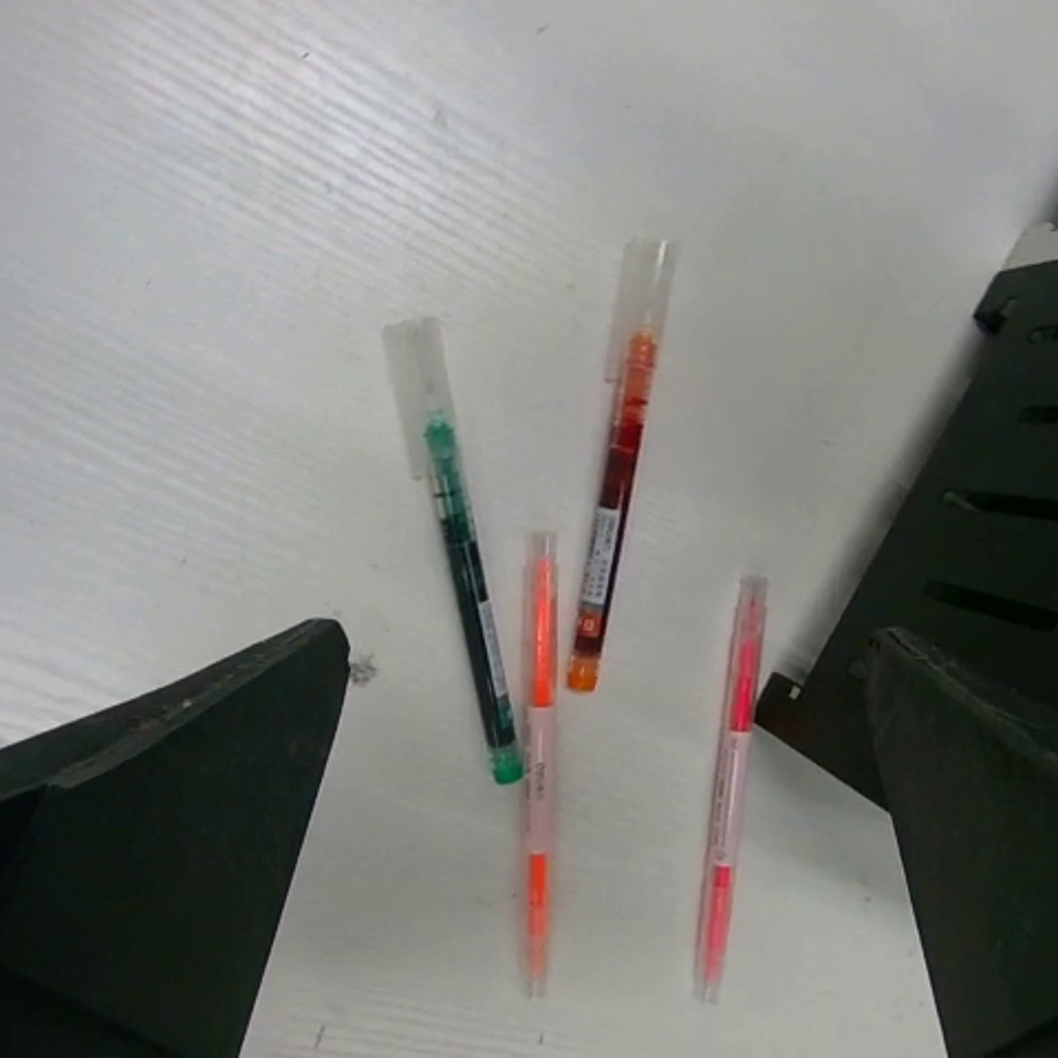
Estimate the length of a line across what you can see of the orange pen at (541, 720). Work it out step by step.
Real size ≈ 15.5 cm
Opposite edges: (541, 532), (541, 995)
Apparent size = 995 - 532 = 463 px
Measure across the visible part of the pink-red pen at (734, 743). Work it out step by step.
Real size ≈ 15.4 cm
Opposite edges: (704, 999), (755, 579)
Apparent size = sqrt((755 - 704)^2 + (999 - 579)^2) = 423 px
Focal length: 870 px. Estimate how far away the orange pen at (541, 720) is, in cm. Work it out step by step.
Distance from the camera = focal length * real size / apparent size = 870 * 15.5 / 463 = 29.1 cm
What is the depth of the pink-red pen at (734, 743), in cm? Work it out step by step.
Distance from the camera = focal length * real size / apparent size = 870 * 15.4 / 423 = 31.7 cm
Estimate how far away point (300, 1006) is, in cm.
25.8
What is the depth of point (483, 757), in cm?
26.9
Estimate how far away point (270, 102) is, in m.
0.23
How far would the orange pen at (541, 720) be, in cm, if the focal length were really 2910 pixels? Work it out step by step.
Distance from the camera = focal length * real size / apparent size = 2910 * 15.5 / 463 = 97.4 cm
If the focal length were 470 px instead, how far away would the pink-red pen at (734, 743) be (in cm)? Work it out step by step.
Distance from the camera = focal length * real size / apparent size = 470 * 15.4 / 423 = 17.1 cm
